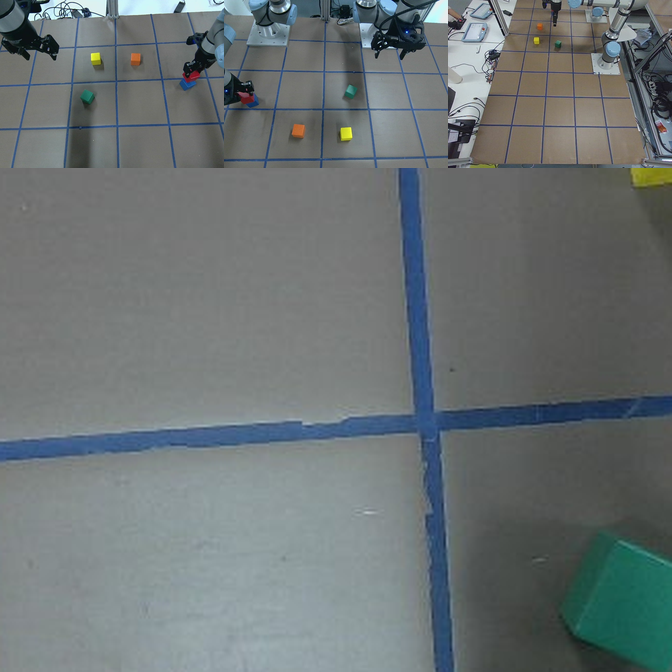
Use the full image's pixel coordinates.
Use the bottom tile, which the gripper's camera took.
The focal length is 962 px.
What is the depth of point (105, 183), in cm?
45.6
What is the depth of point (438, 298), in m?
0.47
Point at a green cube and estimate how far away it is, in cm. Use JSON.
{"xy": [638, 603], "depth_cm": 43.9}
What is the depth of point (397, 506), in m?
0.48
